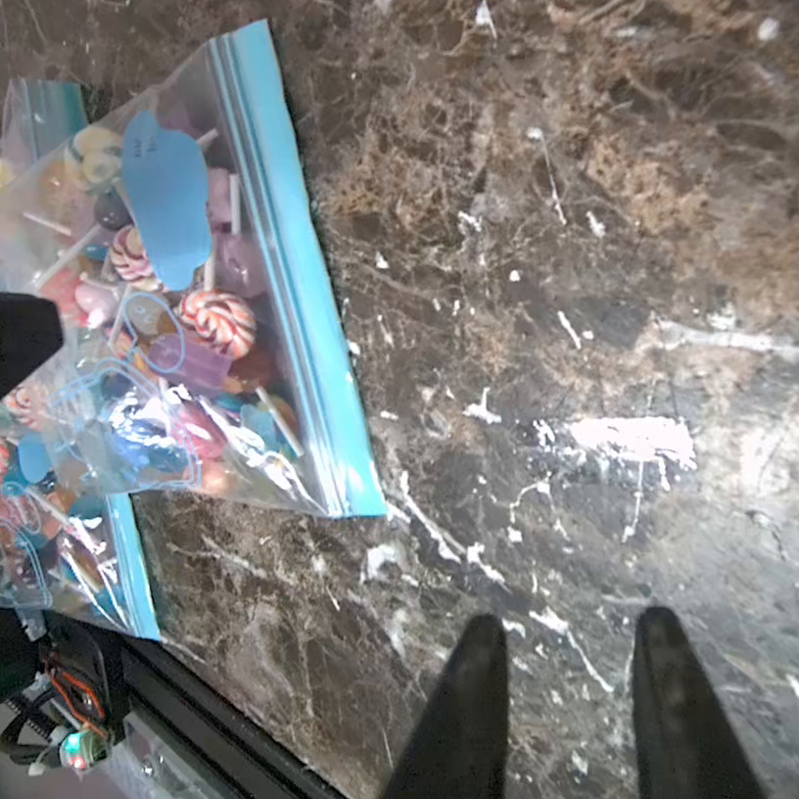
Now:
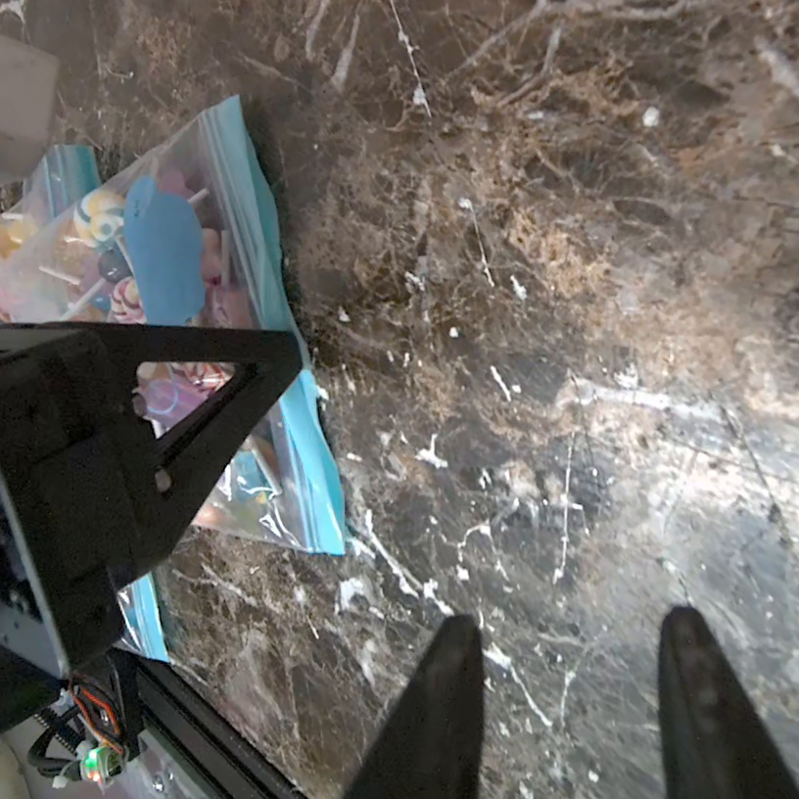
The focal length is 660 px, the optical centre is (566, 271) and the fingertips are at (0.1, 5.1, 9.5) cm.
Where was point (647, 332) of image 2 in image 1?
[750, 268]
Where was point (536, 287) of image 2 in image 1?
[617, 223]
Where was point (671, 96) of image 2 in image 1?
[794, 5]
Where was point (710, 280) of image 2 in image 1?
out of view
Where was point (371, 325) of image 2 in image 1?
[414, 271]
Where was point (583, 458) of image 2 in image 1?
[664, 407]
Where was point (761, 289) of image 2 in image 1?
out of view
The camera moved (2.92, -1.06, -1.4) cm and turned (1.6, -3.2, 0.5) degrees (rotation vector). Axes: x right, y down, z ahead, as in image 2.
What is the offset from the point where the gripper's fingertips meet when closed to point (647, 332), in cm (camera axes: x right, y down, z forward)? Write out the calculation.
Same point in image 1: (750, 268)
Lens distortion: small
With the camera's turn undone = (750, 268) rotated by (-1.6, 3.2, -0.5) degrees = (790, 285)
Disparity in x = 790 − 647 = 143 px
Pixels from centre = 790 − 566 = 224 px
Depth = (focal length × move right − pixels from centre × move ahead) / disparity = (660 × 2.92 − 224 × (-1.4)) / 143 = (1927.2 − (-313.6)) / 143 = 2240.8 / 143 = 15.7 cm
Right of the camera = (x − centre x) × depth / focal length = (647 − 566) × 15.7 / 660 = 1.9 cm
Down from the camera = (y − centre y) × depth / focal length = (332 − 271) × 15.7 / 660 = 1.5 cm
Offset = (right, down, depth) − fingertips = (1.9, 1.5, 15.7) − (0.1, 5.1, 9.5) = (1.8, -3.6, 6.2) cm
Would closing now pinch that exact spot? no
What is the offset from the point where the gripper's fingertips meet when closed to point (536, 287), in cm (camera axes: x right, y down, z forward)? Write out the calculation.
Same point in image 1: (617, 223)
Lens distortion: small
With the camera's turn undone = (617, 223) rotated by (-1.6, 3.2, -0.5) degrees = (654, 241)
Disparity in x = 654 − 536 = 118 px
Pixels from centre = 654 − 566 = 88 px
Depth = (focal length × move right − pixels from centre × move ahead) / disparity = (660 × 2.92 − 88 × (-1.4)) / 118 = (1927.2 − (-123.2)) / 118 = 2050.4 / 118 = 17.4 cm
Right of the camera = (x − centre x) × depth / focal length = (536 − 566) × 17.4 / 660 = -0.8 cm
Down from the camera = (y − centre y) × depth / focal length = (287 − 271) × 17.4 / 660 = 0.4 cm
Offset = (right, down, depth) − fingertips = (-0.8, 0.4, 17.4) − (0.1, 5.1, 9.5) = (-0.9, -4.7, 7.9) cm
Would closing now pinch that exact spot? no
